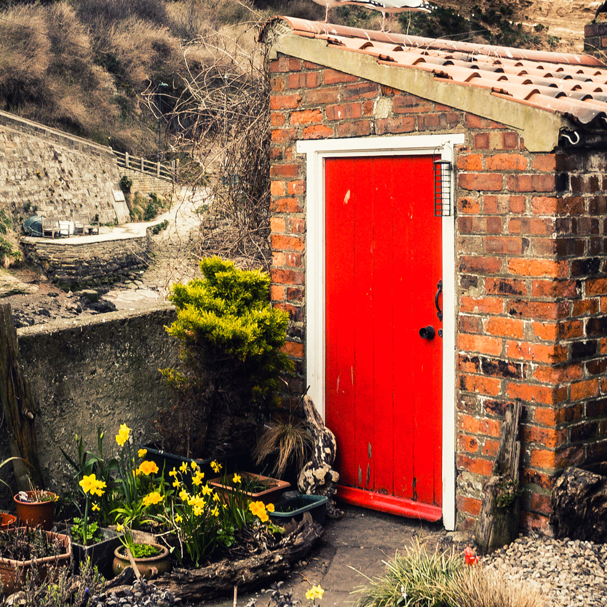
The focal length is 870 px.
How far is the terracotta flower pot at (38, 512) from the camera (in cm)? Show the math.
Endpoints: (13, 499), (57, 499)
Real span ~ 26.9 cm
Span in the image = 57 - 13 = 44 px
Distance = focal length * real span / span in the image = 870 * 26.9 / 44 = 531.9 cm
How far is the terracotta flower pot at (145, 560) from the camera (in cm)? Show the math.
Endpoints: (113, 556), (171, 562)
Real span ~ 33.2 cm
Span in the image = sqrt((171 - 113)**2 + (562 - 556)**2) = 58 px
Distance = focal length * real span / span in the image = 870 * 33.2 / 58 = 498.0 cm
